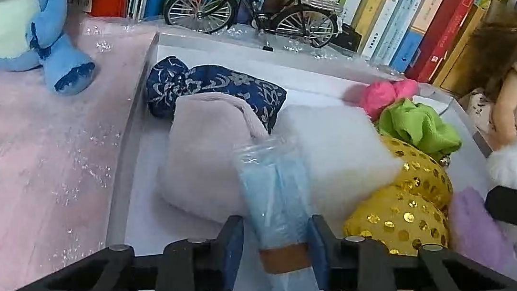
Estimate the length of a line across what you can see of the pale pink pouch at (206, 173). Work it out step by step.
True size: about 6.5 cm
Edges: (195, 216), (228, 94)
Apparent size = sqrt((228 - 195)^2 + (216 - 94)^2) = 126 px
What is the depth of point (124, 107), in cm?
22.8
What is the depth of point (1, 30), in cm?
18.1
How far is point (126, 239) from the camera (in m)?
0.162
